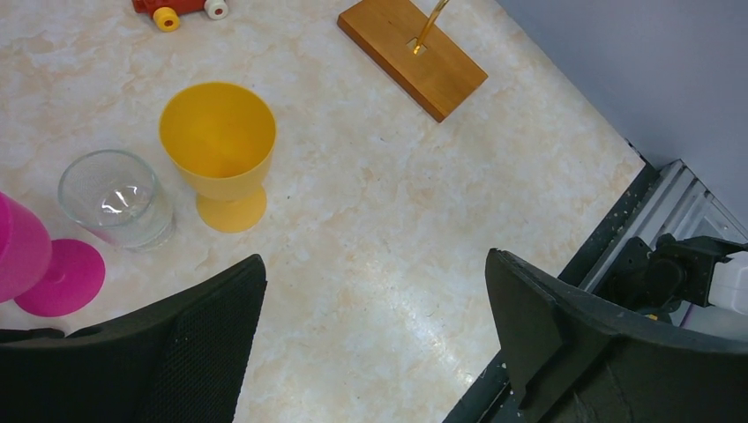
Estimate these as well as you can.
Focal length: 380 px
How far would I have to move to get from the yellow cup at (216, 128) to the small toy car at (164, 18) in a straight line? Reply in plain English.
Answer:
The 3D distance between the yellow cup at (216, 128) and the small toy car at (164, 18) comes to 23.1 cm.
camera to the yellow cup distance pls
Reply in plain English.
Answer:
The camera sees the yellow cup at a depth of 34.2 cm.
From this photo, how wide is the yellow cup? Reply in plain English.
Answer:
Width-wise, the yellow cup comes in at 7.9 cm.
Camera-to-small toy car range? Reply in plain English.
Answer:
The small toy car appears at a camera distance of 46.0 cm.
